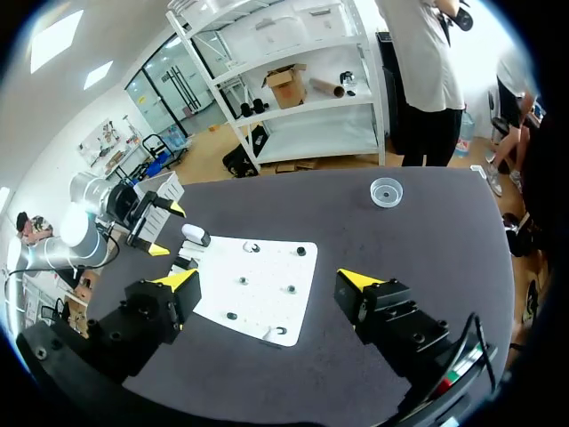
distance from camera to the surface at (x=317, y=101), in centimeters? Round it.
~110 centimetres
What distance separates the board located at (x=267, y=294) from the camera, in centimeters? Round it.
~26 centimetres
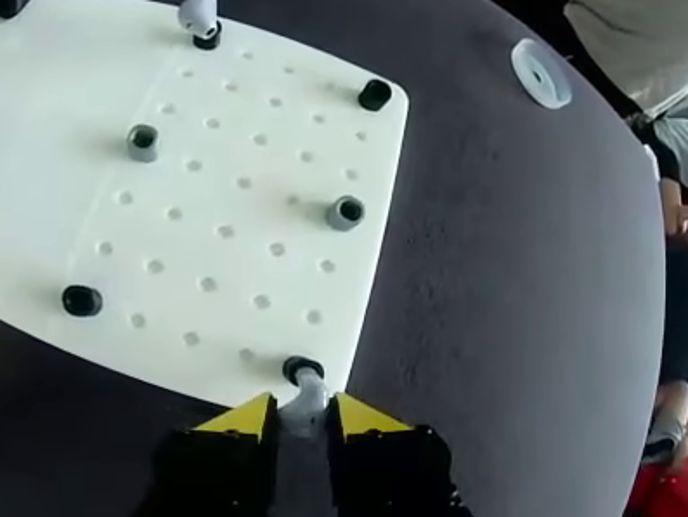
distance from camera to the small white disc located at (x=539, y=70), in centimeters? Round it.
~24 centimetres
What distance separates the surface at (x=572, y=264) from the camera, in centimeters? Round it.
~21 centimetres
